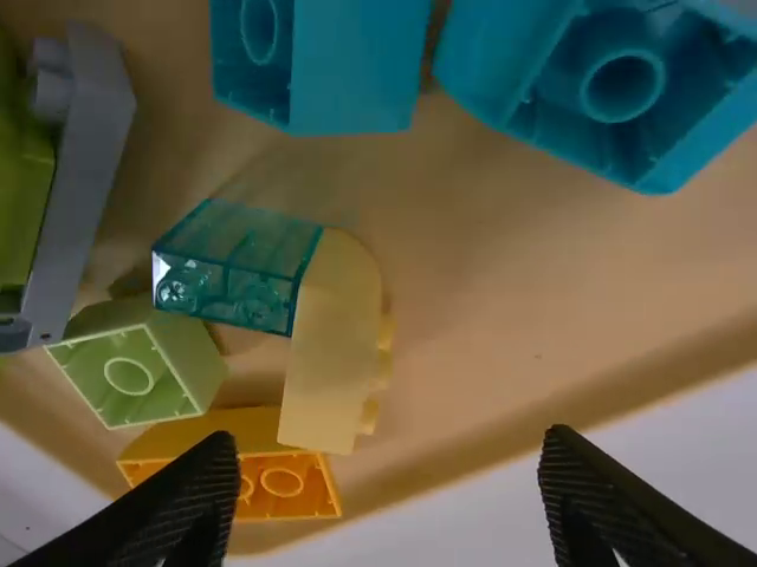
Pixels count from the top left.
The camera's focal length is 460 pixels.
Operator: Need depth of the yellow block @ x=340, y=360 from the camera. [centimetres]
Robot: 10.3 centimetres from the camera.
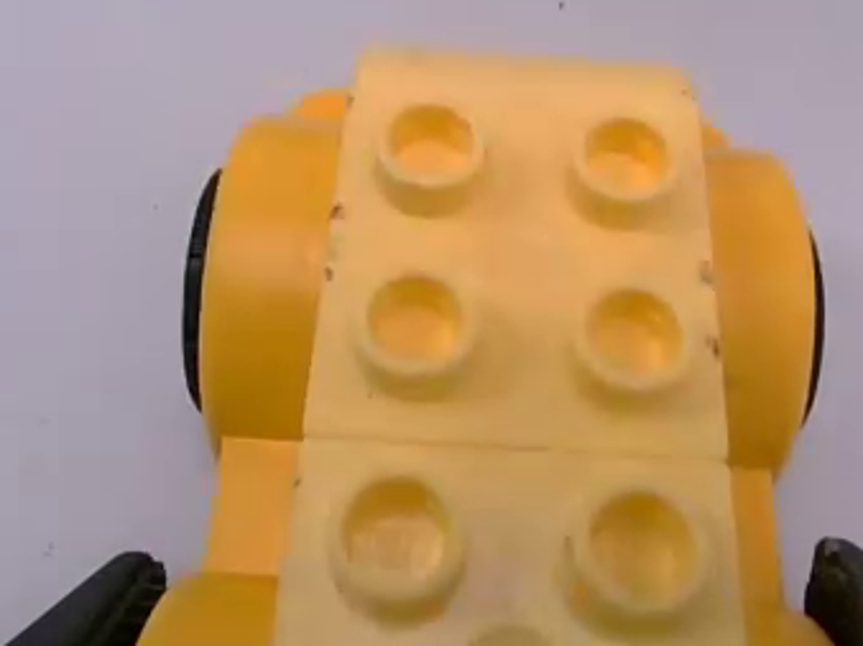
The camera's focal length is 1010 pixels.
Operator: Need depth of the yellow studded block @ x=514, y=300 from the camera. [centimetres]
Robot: 7.2 centimetres from the camera.
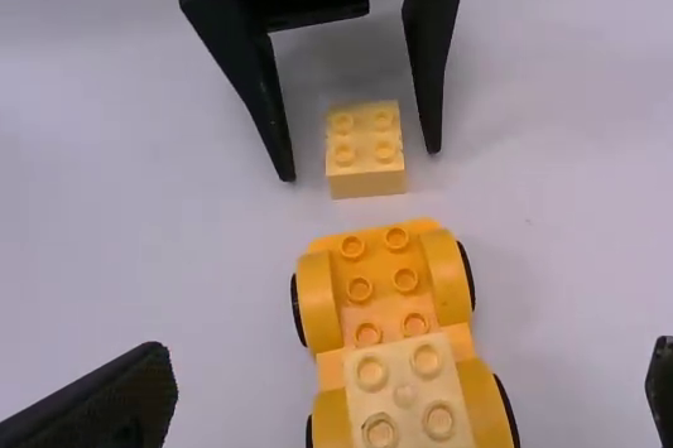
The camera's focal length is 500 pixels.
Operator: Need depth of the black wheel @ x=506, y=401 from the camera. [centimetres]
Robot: 14.7 centimetres from the camera.
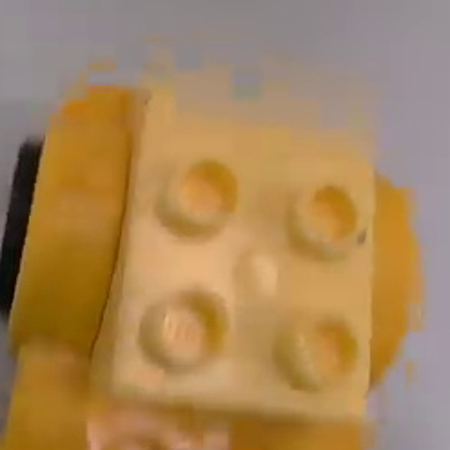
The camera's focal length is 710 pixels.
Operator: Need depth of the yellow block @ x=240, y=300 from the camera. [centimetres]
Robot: 8.4 centimetres from the camera.
